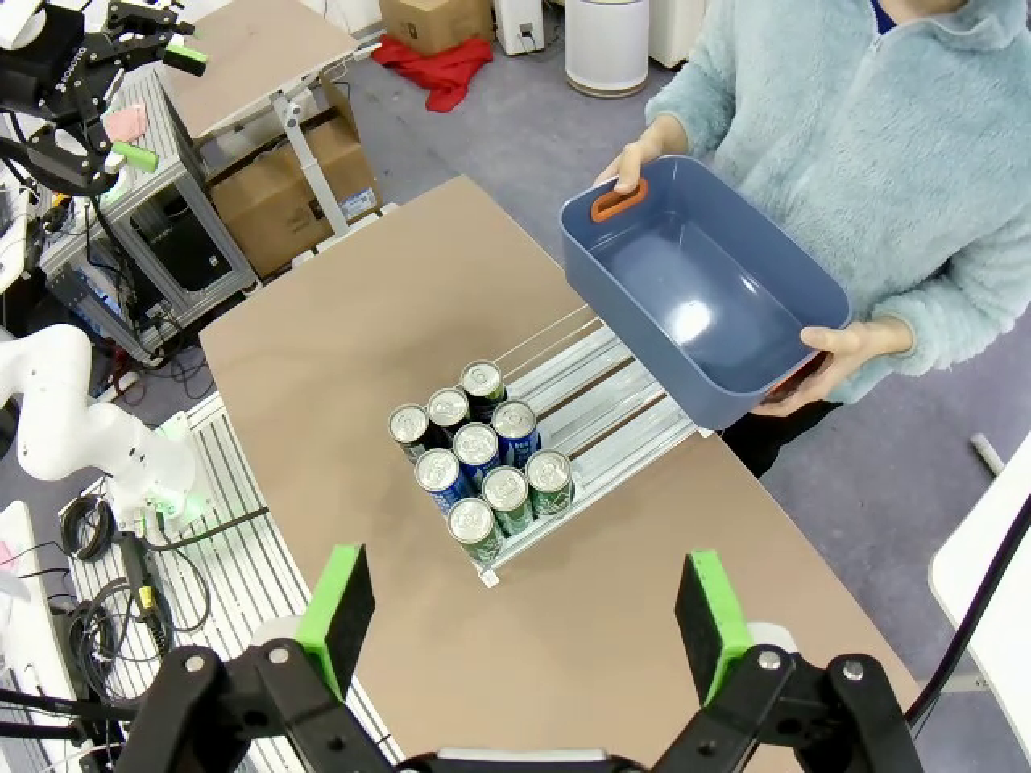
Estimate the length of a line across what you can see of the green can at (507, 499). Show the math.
True span ≈ 4.6 cm
Opposite edges: (494, 508), (529, 486)
Span in the image = √((529 − 494)² + (508 − 486)²) = 41 px
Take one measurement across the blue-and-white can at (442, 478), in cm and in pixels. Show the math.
True span ≈ 4.8 cm
Opposite edges: (426, 490), (459, 466)
Span in the image = √((459 − 426)² + (490 − 466)²) = 41 px
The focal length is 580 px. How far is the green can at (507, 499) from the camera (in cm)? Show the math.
Depth = focal length × true span ÷ span in the image = 580 × 4.6 ÷ 41 = 65.1 cm
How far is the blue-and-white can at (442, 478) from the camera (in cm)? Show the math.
Depth = focal length × true span ÷ span in the image = 580 × 4.8 ÷ 41 = 67.9 cm
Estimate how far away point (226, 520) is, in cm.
95.0
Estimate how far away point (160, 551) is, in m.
0.926
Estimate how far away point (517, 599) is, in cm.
71.7
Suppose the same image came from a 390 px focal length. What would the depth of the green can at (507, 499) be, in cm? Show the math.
Depth = focal length × true span ÷ span in the image = 390 × 4.6 ÷ 41 = 43.8 cm
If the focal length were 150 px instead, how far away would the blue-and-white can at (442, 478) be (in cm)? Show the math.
Depth = focal length × true span ÷ span in the image = 150 × 4.8 ÷ 41 = 17.6 cm
